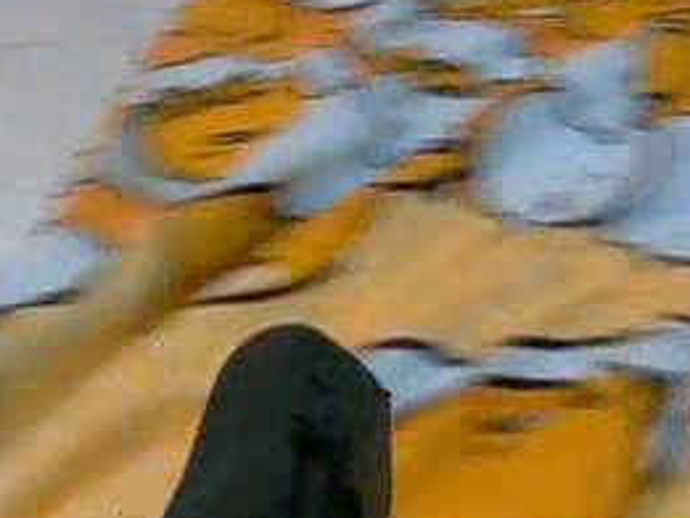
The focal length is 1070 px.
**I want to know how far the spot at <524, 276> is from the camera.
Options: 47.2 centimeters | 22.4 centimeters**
47.2 centimeters

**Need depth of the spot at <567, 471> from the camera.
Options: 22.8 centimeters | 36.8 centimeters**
36.8 centimeters

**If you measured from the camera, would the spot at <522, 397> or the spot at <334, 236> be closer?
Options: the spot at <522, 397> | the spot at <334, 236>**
the spot at <522, 397>

